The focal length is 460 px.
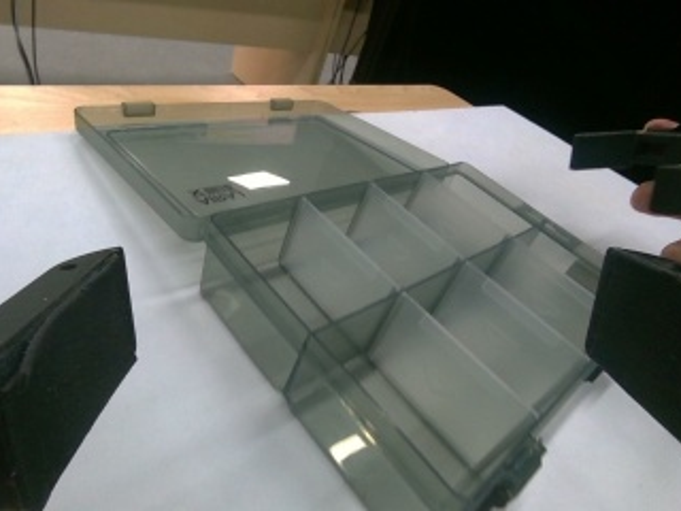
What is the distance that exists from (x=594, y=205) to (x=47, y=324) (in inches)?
19.02

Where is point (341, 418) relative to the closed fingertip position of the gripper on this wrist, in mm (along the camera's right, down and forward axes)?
(-2, 51, 40)

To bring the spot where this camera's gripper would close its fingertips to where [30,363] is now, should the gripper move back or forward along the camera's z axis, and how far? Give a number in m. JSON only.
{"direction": "back", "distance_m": 0.054}

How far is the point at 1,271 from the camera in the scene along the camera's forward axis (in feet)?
0.569

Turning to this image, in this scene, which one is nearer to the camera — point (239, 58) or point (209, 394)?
point (209, 394)

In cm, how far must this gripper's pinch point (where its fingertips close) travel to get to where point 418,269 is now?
12.5

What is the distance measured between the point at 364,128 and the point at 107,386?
33.5 cm

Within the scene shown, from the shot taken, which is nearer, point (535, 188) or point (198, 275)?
point (198, 275)

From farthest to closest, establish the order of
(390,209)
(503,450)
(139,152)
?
1. (139,152)
2. (390,209)
3. (503,450)

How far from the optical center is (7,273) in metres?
0.174

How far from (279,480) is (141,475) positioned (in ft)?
0.144

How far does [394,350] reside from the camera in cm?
19.0

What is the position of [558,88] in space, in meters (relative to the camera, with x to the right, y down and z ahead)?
(0.515, -0.397, 1.126)

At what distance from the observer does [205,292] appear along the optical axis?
0.644 ft

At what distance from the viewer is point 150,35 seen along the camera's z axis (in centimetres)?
139.3

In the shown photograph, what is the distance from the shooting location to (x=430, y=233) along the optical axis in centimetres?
22.4

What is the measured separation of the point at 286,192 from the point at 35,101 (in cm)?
19.6

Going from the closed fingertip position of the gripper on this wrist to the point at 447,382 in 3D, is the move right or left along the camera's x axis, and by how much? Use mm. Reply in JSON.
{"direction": "right", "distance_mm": 37}

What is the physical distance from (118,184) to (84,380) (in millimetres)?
193

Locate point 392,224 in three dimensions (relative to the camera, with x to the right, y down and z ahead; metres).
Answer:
(0.026, -0.016, 0.238)

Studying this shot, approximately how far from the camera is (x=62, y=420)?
6.6cm

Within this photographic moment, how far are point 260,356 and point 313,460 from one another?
4.2 cm

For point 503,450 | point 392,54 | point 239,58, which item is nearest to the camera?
point 503,450

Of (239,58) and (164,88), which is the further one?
(239,58)

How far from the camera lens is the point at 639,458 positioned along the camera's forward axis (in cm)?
21.7

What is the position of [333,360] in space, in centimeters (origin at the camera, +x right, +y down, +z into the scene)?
(-0.3, 3.3, 14.4)

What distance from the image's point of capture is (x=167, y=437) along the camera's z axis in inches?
5.86
